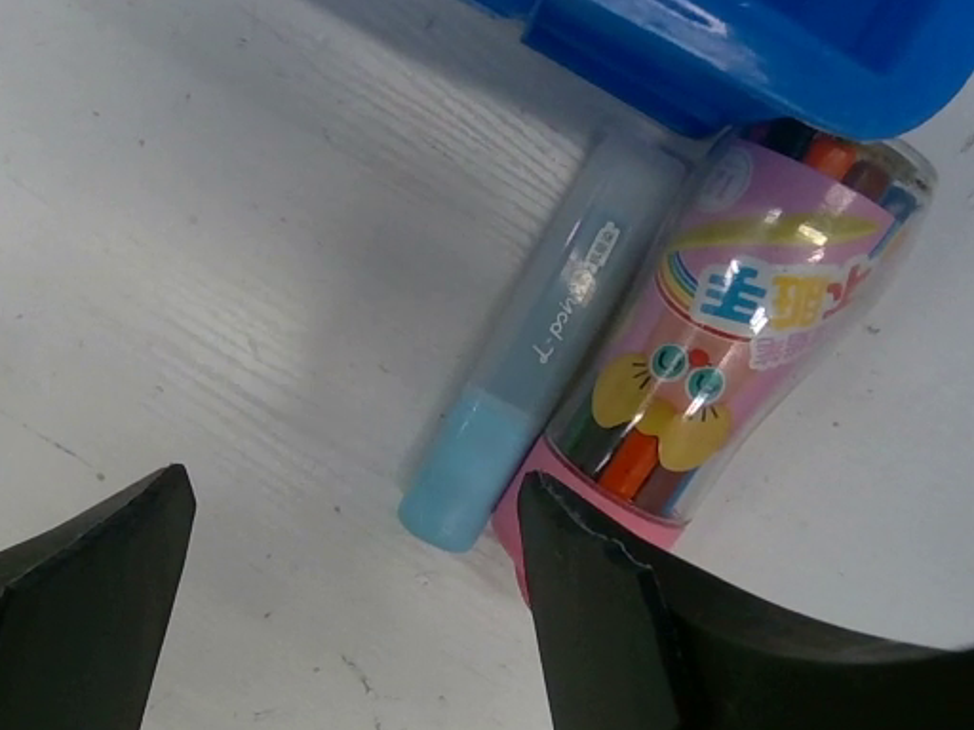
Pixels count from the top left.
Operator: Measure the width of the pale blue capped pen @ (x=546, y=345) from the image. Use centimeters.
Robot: Approx. 2.2 centimeters.
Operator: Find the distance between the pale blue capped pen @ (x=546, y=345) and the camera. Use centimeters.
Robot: Approx. 19.0 centimeters.
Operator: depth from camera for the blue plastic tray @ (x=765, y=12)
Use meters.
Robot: Approx. 0.107 meters.
